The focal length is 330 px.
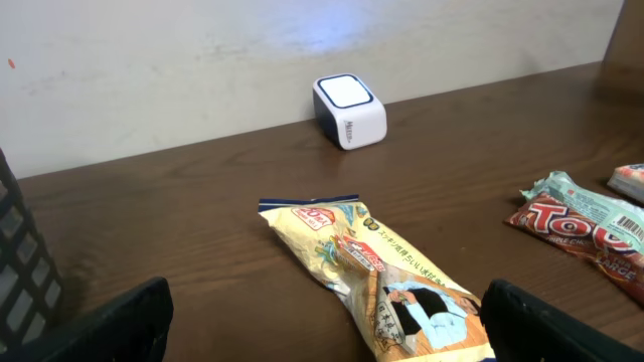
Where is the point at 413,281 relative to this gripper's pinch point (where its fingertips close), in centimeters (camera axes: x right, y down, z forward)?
(6.3, 3.6, 13.2)

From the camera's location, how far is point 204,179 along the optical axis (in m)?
0.47

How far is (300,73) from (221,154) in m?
0.20

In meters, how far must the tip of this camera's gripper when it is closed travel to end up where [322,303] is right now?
0.20

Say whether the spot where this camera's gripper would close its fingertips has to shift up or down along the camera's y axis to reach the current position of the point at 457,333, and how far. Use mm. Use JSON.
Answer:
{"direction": "down", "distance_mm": 62}

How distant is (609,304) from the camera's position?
0.876 feet

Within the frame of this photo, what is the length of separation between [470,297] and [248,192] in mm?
297

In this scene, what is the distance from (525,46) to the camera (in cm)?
74.4

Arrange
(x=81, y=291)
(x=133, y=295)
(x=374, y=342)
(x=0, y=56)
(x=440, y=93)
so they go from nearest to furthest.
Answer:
(x=133, y=295), (x=374, y=342), (x=81, y=291), (x=0, y=56), (x=440, y=93)

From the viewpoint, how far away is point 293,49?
564 millimetres

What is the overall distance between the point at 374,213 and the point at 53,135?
1.640 ft

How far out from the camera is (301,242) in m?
0.28

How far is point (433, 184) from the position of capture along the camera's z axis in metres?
0.43

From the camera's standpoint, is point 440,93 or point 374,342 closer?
point 374,342

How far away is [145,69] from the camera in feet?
1.64

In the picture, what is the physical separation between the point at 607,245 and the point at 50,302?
44.6cm

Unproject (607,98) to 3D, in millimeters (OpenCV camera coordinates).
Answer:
(561, -166, 642)

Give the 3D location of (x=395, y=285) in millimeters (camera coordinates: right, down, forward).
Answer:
(47, 69, 216)

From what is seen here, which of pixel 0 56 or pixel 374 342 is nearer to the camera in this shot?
pixel 374 342

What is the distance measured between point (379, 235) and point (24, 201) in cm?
28.0

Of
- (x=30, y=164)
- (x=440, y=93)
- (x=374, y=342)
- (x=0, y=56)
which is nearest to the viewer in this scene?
(x=374, y=342)

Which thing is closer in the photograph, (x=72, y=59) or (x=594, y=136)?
(x=72, y=59)

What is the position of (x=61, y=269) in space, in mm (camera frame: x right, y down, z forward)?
(-275, 92, 338)

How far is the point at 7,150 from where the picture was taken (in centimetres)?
48.4

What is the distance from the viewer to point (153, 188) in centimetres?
46.2

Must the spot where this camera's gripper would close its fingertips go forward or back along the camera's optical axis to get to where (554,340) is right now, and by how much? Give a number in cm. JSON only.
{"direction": "back", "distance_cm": 3.0}

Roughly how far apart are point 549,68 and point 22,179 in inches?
43.69
